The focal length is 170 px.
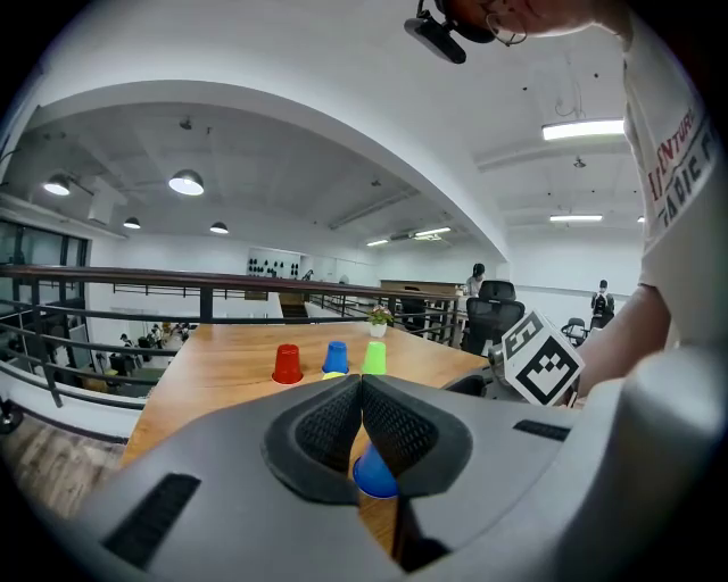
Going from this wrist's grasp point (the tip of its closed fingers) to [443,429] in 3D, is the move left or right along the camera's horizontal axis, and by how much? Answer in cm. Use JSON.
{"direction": "right", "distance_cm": 2.3}

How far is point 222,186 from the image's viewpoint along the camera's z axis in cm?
333.4

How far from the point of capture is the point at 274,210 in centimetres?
476.0

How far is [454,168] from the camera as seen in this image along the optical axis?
187.4 centimetres

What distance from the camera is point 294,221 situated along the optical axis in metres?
5.14

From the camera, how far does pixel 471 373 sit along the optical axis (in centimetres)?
21.3

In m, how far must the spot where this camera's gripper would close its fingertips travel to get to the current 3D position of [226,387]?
0.36

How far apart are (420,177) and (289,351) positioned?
179.6cm

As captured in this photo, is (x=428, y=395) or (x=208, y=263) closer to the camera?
(x=428, y=395)

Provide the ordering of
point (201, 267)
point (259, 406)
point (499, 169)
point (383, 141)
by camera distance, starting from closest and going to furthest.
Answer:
point (259, 406) → point (383, 141) → point (499, 169) → point (201, 267)

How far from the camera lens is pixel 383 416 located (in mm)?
81

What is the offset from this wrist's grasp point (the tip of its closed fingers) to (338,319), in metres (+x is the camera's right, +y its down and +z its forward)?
(-0.157, 0.131, 1.018)

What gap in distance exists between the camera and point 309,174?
323.0 centimetres

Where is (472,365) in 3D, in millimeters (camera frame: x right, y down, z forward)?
(403, 264, 528)

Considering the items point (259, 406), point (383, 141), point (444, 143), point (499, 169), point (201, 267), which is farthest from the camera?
point (201, 267)

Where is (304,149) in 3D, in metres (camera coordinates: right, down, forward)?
(-1.018, -2.587, 2.492)

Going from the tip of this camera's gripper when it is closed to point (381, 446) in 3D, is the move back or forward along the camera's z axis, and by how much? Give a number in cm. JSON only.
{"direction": "back", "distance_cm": 3.0}

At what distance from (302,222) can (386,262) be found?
10.330 feet

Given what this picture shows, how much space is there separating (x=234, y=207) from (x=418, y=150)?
526.3 centimetres

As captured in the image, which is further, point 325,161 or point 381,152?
point 325,161

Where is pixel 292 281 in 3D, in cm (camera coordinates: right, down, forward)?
(-38.2, -6.2, 92.9)

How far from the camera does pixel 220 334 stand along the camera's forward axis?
0.52 meters

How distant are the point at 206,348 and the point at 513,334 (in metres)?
0.70

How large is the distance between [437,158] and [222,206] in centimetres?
560.8

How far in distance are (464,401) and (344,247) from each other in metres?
5.73

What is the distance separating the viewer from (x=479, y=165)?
2245 millimetres
